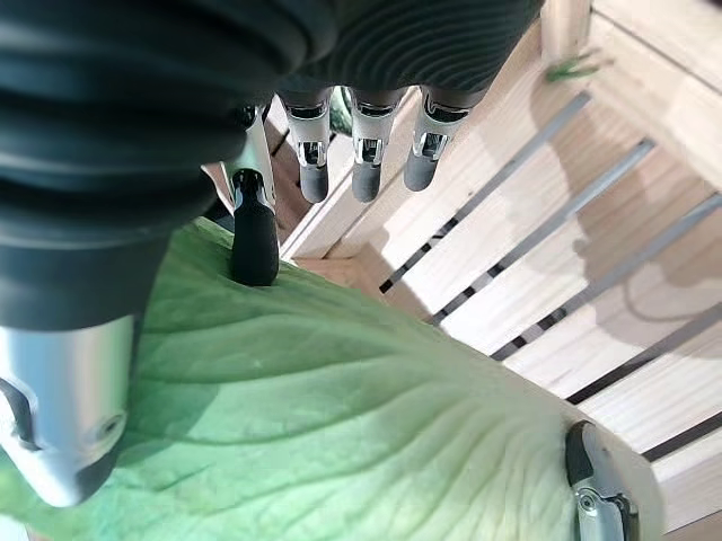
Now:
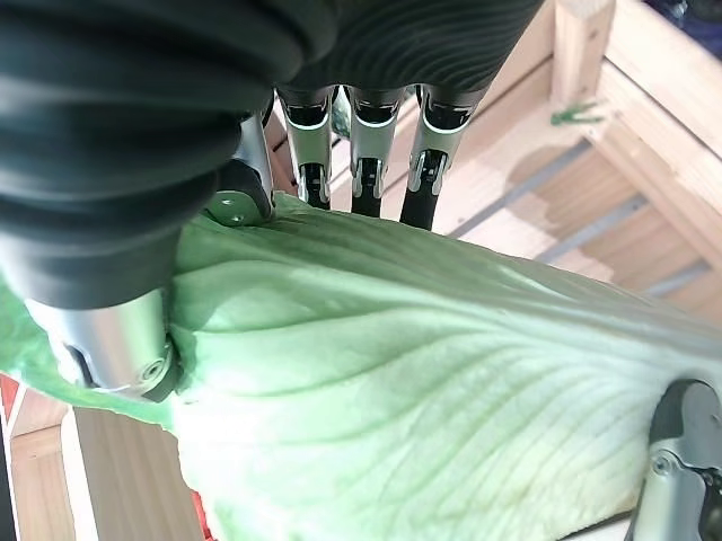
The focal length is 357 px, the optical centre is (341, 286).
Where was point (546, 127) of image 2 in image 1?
[542, 85]
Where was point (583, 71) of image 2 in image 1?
[573, 25]
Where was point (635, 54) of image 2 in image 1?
[621, 2]
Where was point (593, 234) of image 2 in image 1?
[604, 186]
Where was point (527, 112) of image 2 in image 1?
[519, 73]
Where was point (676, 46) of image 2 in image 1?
out of view
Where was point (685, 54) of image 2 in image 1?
out of view
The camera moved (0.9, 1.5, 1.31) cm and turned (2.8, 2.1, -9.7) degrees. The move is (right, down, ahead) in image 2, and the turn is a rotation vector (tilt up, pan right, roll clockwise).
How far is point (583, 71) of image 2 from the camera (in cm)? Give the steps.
In image 1: (573, 25)
Lens distortion: small
Corrected for the turn = (573, 25) rotated by (-2.8, -2.1, 9.7) degrees = (585, 95)
Shift in y = 95 - 71 = 24 px
Pixels from centre = 95 - 286 = -191 px
Depth = (focal length * move down - pixels from centre * move ahead) / shift = (357 * 1.5 - (-191) * 1.31) / 24 = (535.5 - (-250.21)) / 24 = 785.71 / 24 = 32.7 cm
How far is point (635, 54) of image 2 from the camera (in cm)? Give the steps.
In image 1: (621, 2)
Lens distortion: small
Corrected for the turn = (621, 2) rotated by (-2.8, -2.1, 9.7) degrees = (631, 83)
Shift in y = 83 - 54 = 29 px
Pixels from centre = 83 - 286 = -203 px
Depth = (focal length * move down - pixels from centre * move ahead) / shift = (357 * 1.5 - (-203) * 1.31) / 29 = (535.5 - (-265.93)) / 29 = 801.43 / 29 = 27.6 cm
